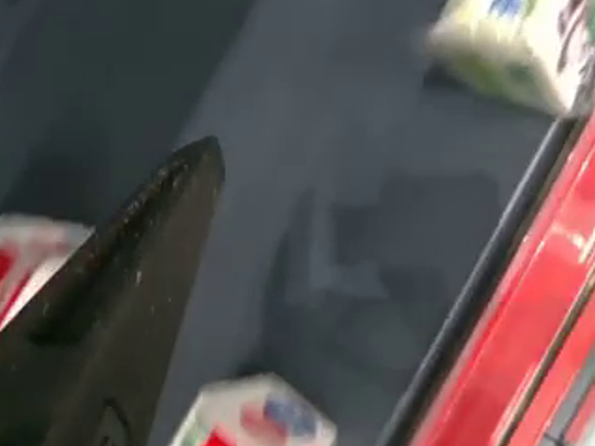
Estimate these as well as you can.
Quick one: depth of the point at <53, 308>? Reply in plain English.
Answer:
The camera sees the point at <53, 308> at a depth of 91 mm.
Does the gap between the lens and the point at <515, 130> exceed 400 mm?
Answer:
No
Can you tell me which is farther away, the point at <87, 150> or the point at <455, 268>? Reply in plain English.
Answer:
When the point at <87, 150> and the point at <455, 268> are compared by camera distance, the farther is the point at <87, 150>.
